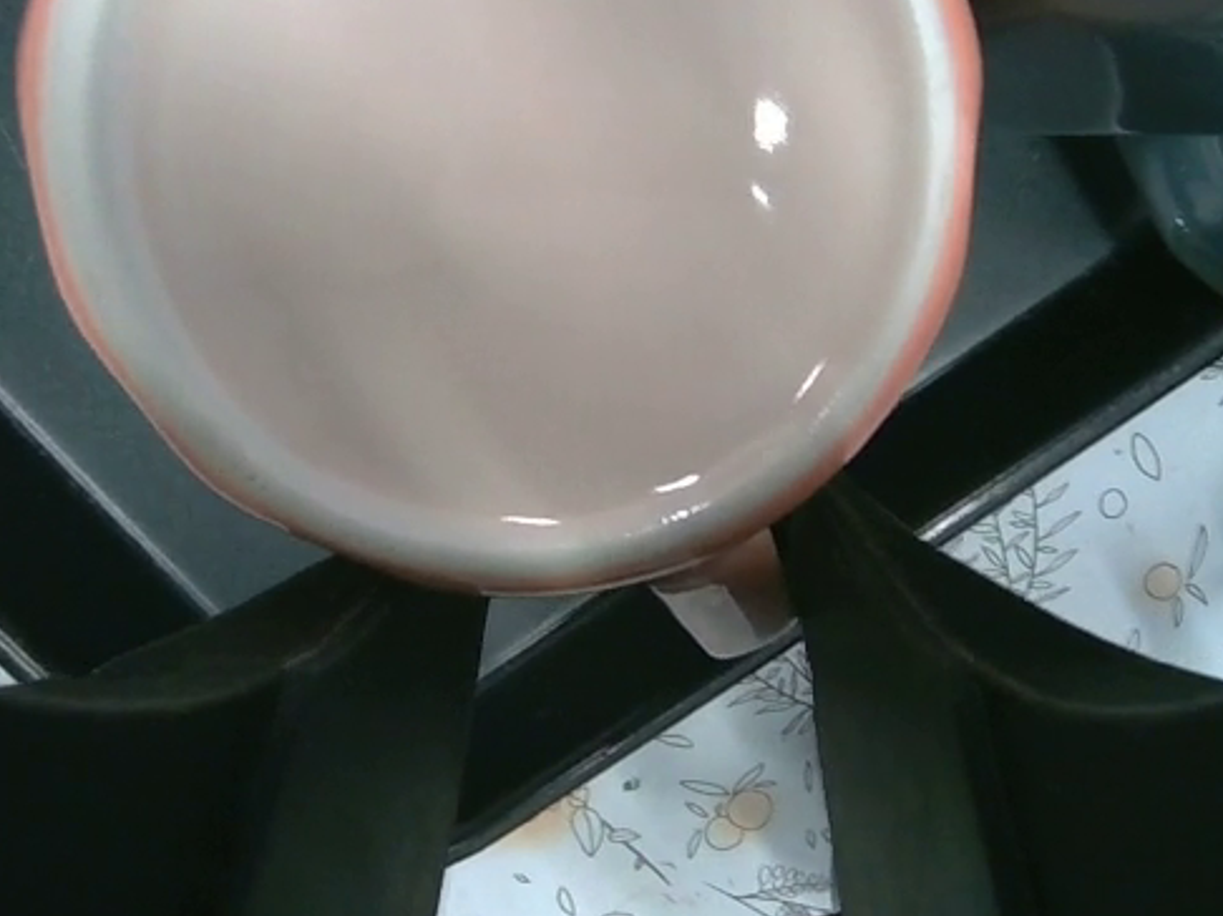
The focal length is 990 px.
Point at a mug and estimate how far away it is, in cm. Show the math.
Location: (504, 94)
Edge pixels: (33, 195), (970, 195)
Size in pixels = 970 − 33 = 937 px
Physical size ≈ 7.5 cm
Distance from the camera = focal length × physical size / size in pixels = 990 × 7.5 / 937 = 7.9 cm
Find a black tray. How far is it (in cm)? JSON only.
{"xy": [6, 476], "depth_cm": 16.1}
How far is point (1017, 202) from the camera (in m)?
0.18
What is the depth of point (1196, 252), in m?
0.16
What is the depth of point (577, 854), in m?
0.20
